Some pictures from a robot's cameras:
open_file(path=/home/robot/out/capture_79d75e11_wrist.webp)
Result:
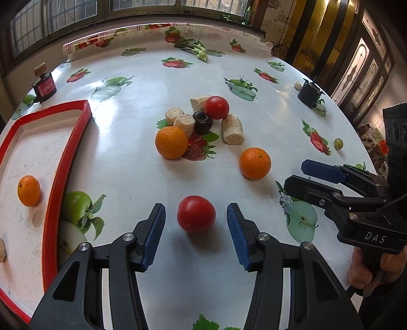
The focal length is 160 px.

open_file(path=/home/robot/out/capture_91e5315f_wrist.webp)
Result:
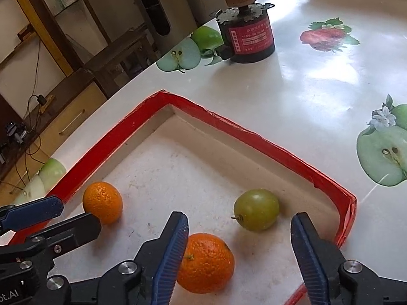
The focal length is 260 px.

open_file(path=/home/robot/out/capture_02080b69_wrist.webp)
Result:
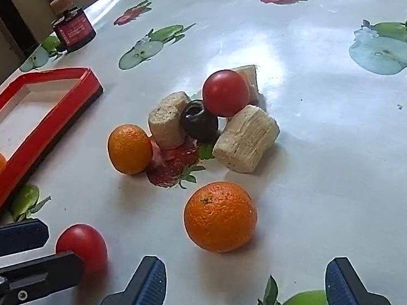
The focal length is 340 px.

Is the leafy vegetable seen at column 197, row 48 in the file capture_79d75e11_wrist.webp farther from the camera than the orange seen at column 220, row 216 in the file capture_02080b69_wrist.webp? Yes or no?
Yes.
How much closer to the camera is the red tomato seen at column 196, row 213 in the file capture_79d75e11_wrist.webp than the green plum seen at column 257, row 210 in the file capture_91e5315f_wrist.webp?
1.2 inches.
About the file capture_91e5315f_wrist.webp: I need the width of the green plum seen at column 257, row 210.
1.1 inches.
